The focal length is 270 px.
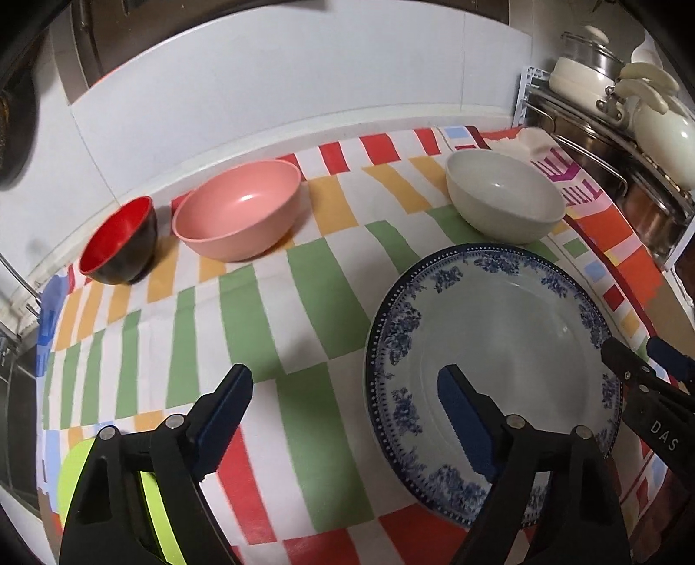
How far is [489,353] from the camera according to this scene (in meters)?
0.15

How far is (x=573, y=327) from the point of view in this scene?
0.15m

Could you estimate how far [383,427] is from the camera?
125mm

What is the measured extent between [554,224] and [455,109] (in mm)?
294

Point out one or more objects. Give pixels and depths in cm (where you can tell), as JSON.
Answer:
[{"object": "green plate", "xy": [74, 474]}, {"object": "blue-patterned plate", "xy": [500, 348], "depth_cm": 15.5}]

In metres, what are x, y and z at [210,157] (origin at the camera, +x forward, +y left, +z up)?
(0.283, 0.174, 0.179)

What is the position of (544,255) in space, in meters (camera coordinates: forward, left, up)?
(0.198, -0.189, 0.037)

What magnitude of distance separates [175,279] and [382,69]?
0.36 m

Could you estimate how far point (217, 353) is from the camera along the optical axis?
0.572ft

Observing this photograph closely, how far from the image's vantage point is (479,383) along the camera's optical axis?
14.5 centimetres

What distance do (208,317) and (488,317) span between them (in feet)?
0.70

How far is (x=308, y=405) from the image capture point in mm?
150

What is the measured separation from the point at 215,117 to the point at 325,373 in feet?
1.04

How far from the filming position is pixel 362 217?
0.24m

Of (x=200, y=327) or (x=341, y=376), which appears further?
(x=200, y=327)

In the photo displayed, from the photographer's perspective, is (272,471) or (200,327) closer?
(272,471)

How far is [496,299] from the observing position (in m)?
0.18

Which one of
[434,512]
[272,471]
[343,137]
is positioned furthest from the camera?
[343,137]
